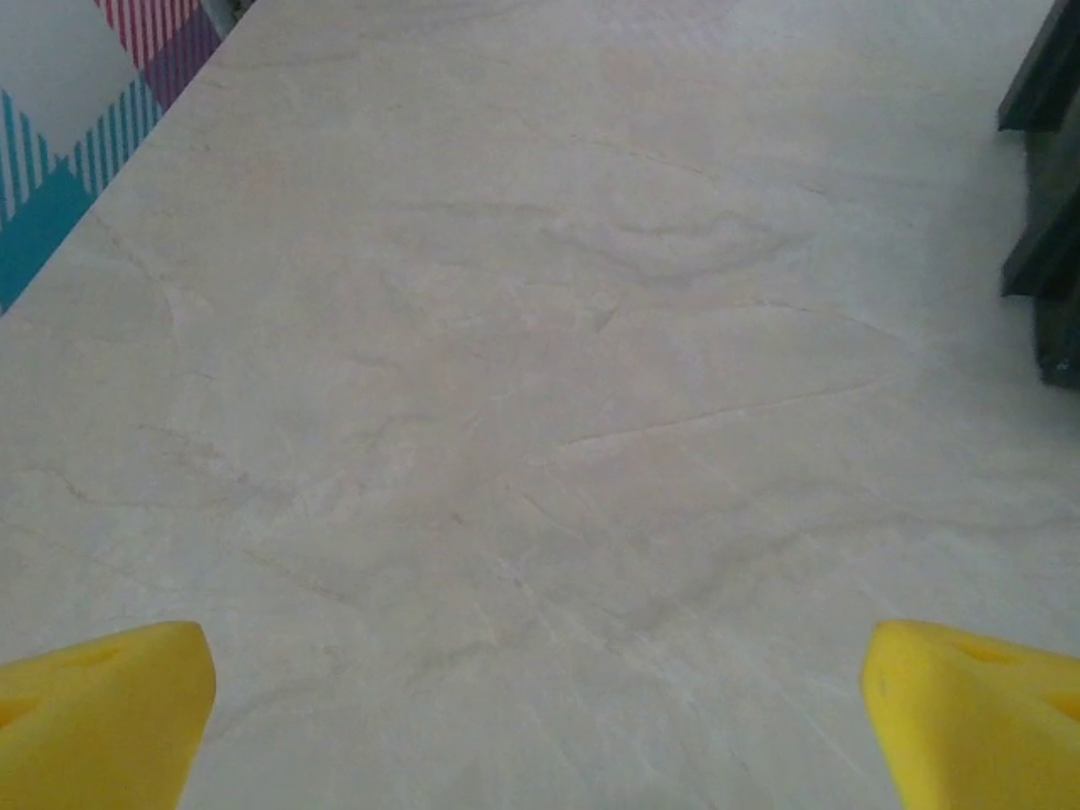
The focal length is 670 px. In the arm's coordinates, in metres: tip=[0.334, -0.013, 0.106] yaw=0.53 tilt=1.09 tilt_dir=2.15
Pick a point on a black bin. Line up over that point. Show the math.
Black bin: at (1052, 205)
Going straight down, the gripper lands at: (568, 756)
Offset right in the image ≈ 0.152 m
Offset up in the image ≈ 0.136 m
Image right, in the arm's axes = (cos(yaw), sin(yaw)) = (cos(0.53), sin(0.53)) = (0.863, 0.506)
Image up, in the arm's axes = (-sin(yaw), cos(yaw)) = (-0.506, 0.863)
Move = offset right · image right + offset up · image up = 0.152 · (0.863, 0.506) + 0.136 · (-0.506, 0.863) = (0.062, 0.194) m
New position = tip + move = (0.334, -0.013) + (0.062, 0.194) = (0.396, 0.181) m
Distance to move = √(0.062² + 0.194²) = 0.204 m
Lined up to begin with (within 0.02 m)? 0.204 ≥ 0.02, so no
